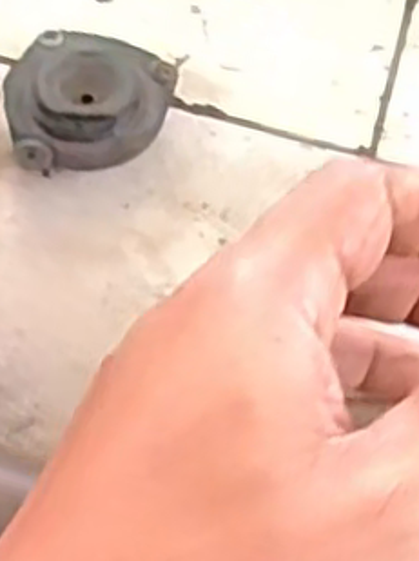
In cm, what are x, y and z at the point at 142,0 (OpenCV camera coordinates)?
(-6.0, -24.6, 98.8)

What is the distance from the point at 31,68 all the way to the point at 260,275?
28.80 inches

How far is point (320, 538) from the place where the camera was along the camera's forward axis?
173mm

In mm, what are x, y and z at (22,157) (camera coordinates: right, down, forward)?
(-150, -97, 868)

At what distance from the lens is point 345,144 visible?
93.2 cm

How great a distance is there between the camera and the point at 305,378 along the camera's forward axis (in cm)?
18.8

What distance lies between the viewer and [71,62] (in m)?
0.897

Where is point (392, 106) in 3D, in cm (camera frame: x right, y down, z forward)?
(15.8, -14.8, 95.0)

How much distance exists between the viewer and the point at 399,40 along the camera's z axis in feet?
3.223

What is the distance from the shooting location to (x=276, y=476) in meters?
0.174

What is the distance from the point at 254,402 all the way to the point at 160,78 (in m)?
0.752

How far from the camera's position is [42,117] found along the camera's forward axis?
2.843 feet

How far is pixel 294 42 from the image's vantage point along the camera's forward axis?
0.976 metres

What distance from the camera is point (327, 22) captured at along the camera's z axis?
98.8 cm
